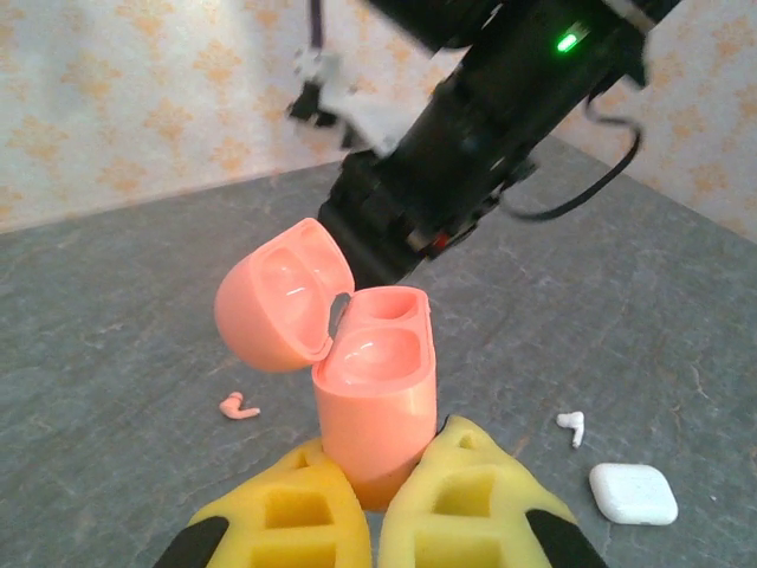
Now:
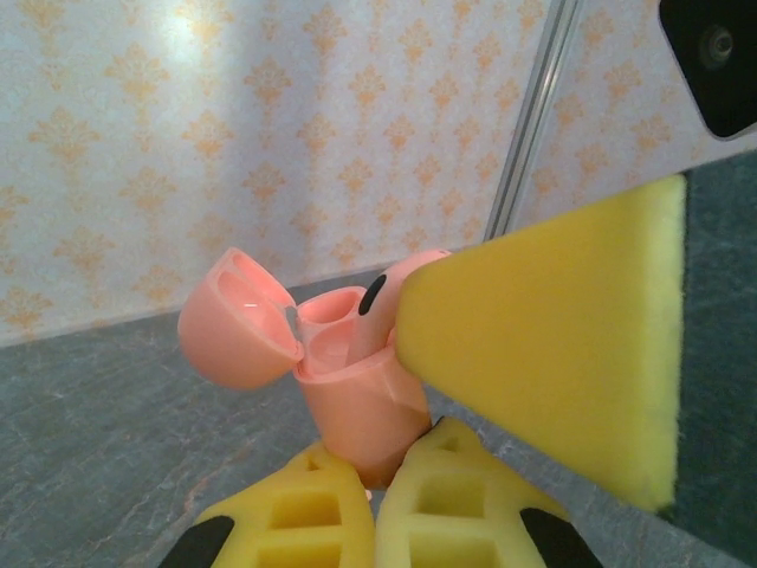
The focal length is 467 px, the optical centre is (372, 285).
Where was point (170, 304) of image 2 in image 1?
[240, 175]
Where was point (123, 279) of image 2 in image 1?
[201, 150]
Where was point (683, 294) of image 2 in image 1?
out of view
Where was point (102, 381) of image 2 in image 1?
[197, 233]
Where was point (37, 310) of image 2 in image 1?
[134, 178]
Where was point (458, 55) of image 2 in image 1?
out of view
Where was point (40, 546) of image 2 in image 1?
[181, 338]
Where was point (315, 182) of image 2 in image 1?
[364, 53]
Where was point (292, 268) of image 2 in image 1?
hidden
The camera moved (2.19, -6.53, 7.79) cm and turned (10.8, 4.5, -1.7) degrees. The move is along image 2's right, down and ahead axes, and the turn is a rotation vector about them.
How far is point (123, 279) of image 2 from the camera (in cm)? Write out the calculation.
In image 1: (201, 150)
Lens distortion: small
With the camera's turn undone = (201, 150) rotated by (-10.8, -4.5, 1.7) degrees = (168, 233)
Disparity in y = 233 - 279 = -46 px
Pixels from centre = 233 - 285 = -52 px
Depth = (focal length * move down - pixels from centre * move ahead) / disparity = (467 * (-6.53) - (-52) * 7.79) / (-46) = (-3049.51 - (-405.08)) / (-46) = -2644.43 / (-46) = 57.5 cm
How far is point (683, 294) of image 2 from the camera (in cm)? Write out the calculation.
In image 1: out of view, so can't triangulate
Depth ≈ 4.3 cm
